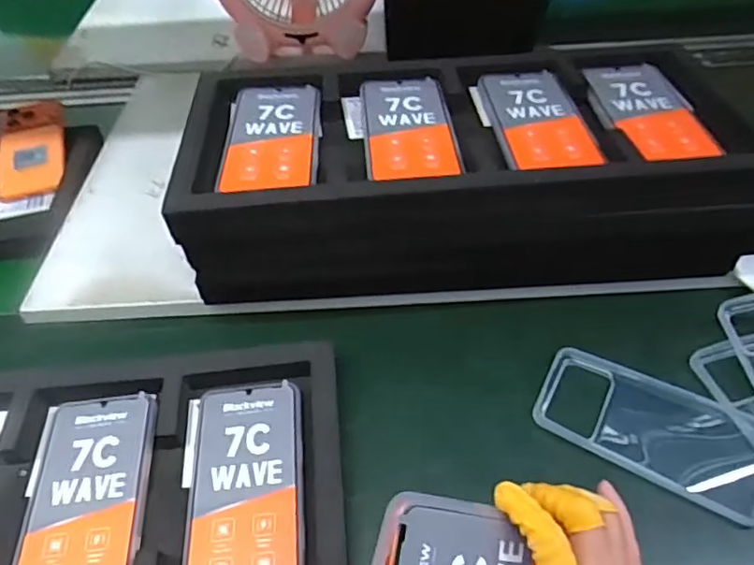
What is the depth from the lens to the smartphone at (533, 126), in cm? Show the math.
Edge pixels: (479, 78), (605, 161)
True span across the view ≈ 13.6 cm
Span in pixels = √((605 − 479)² + (161 − 78)²) = 151 px
Focal length ≈ 560 px
Depth = focal length × true span / span in pixels = 560 × 13.6 / 151 = 50.4 cm
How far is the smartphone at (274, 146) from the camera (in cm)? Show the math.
Edge pixels: (267, 87), (267, 189)
True span across the view ≈ 9.1 cm
Span in pixels = 189 − 87 = 102 px
Depth = focal length × true span / span in pixels = 560 × 9.1 / 102 = 50.0 cm
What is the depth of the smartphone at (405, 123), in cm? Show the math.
Edge pixels: (409, 79), (409, 179)
True span across the view ≈ 8.9 cm
Span in pixels = 179 − 79 = 100 px
Depth = focal length × true span / span in pixels = 560 × 8.9 / 100 = 49.8 cm
